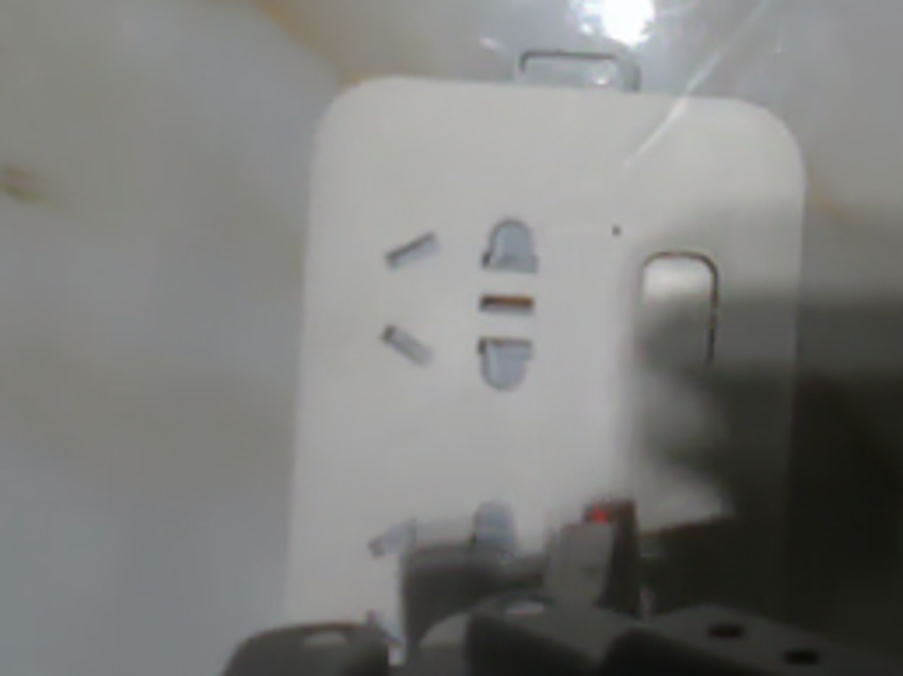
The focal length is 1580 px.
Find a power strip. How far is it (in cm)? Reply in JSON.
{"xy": [547, 222], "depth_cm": 23.3}
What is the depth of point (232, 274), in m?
0.26
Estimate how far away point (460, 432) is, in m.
0.23
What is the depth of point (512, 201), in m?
0.23
